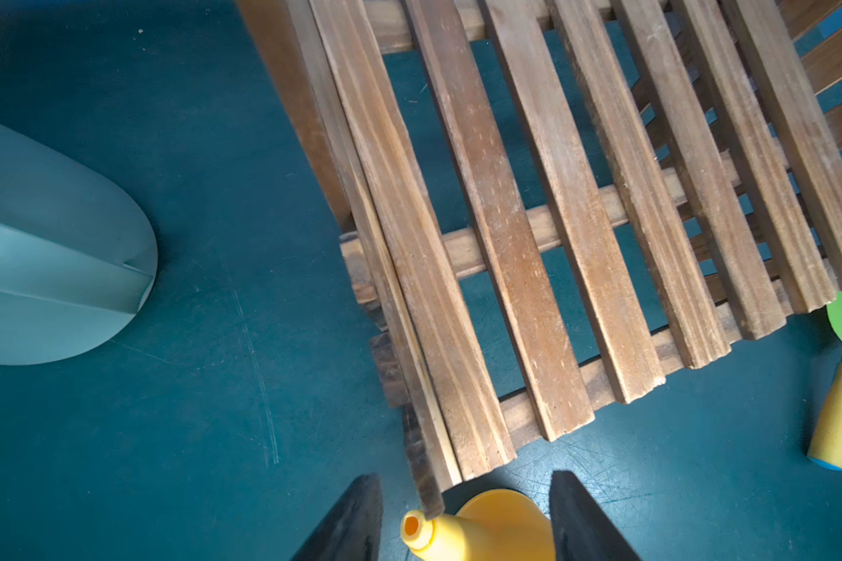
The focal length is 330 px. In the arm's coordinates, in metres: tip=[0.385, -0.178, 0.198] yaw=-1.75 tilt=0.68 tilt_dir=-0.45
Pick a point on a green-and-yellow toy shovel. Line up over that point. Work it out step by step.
Green-and-yellow toy shovel: at (834, 426)
Spot straight below the gripper: (449, 439)
Offset right in the image: about 0.413 m
Offset up in the image: about -0.041 m, after correcting for the viewing angle (in raw pixels, the point is above the landing spot)
Image right, in the arm's axes = (cos(yaw), sin(yaw)) = (cos(-1.75), sin(-1.75)) = (-0.178, -0.984)
Image up, in the arm's axes = (-sin(yaw), cos(yaw)) = (0.984, -0.178)
Move = offset right * image right + offset up * image up = 0.413 * (-0.178, -0.984) + (-0.041) * (0.984, -0.178) = (-0.114, -0.399) m
Target = tip + move = (0.385, -0.178) + (-0.114, -0.399) = (0.271, -0.577) m
Length of the move = sqrt((-0.114)^2 + (-0.399)^2) = 0.415 m
Lined up before moving (within 0.02 m)? 0.415 >= 0.02, so no
